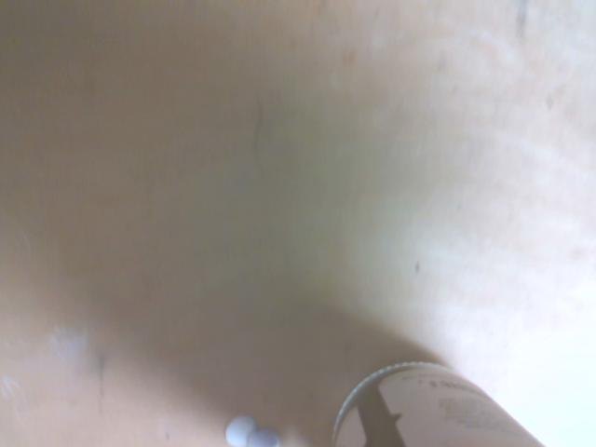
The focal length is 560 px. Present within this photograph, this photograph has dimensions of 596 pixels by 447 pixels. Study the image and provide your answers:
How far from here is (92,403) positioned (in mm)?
163

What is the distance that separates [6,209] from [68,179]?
0.018 m

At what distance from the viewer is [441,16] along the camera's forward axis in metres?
0.154

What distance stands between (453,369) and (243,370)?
0.060 metres

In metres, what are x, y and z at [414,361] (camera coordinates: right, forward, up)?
(0.033, 0.163, -0.041)

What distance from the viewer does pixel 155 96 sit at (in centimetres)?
15.6

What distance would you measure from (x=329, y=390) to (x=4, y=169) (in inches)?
4.26

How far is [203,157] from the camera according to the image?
0.159 m

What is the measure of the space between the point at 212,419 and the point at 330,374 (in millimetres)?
36

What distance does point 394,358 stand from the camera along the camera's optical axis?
16.3 centimetres

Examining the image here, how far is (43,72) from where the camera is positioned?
151 mm

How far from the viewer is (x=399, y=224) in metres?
0.163

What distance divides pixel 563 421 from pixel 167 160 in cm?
13.8

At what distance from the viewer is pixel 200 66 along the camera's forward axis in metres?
0.156

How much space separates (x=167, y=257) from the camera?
158 millimetres

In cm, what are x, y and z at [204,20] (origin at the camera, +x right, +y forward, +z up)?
(-2.6, 15.4, 5.4)

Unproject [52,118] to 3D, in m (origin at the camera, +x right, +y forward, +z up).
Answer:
(-0.066, 0.153, 0.027)
